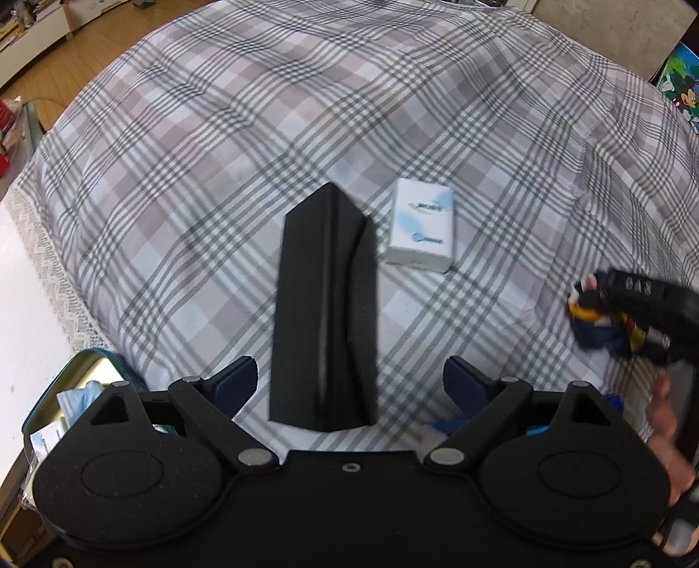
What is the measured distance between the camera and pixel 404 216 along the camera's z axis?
0.24m

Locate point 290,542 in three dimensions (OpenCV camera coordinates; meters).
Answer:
(-0.009, 0.039, 0.038)

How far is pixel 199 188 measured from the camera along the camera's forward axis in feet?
0.84

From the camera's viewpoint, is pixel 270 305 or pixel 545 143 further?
pixel 545 143

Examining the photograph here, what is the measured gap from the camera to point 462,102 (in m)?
0.33

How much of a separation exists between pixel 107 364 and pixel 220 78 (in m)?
0.34

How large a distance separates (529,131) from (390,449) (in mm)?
402

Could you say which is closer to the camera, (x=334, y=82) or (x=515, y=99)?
(x=334, y=82)

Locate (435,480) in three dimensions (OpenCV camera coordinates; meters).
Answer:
(0.016, 0.037, 0.053)

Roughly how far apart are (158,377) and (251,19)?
475 mm

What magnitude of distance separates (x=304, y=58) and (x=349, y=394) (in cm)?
36.3

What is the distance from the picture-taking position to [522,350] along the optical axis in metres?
0.24

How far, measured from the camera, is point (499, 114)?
35.1 cm

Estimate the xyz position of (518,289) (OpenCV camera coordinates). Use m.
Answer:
(0.145, 0.004, 0.259)

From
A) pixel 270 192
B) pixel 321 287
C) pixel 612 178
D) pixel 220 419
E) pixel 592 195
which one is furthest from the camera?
pixel 612 178

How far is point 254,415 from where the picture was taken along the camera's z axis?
21.3cm

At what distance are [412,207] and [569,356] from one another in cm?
19.5

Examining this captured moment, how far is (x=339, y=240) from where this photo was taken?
208 millimetres

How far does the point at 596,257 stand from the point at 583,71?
0.45m

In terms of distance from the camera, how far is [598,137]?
37.2cm

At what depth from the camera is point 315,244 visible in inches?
8.23

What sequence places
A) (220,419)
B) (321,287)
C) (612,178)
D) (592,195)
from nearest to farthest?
(220,419), (321,287), (592,195), (612,178)
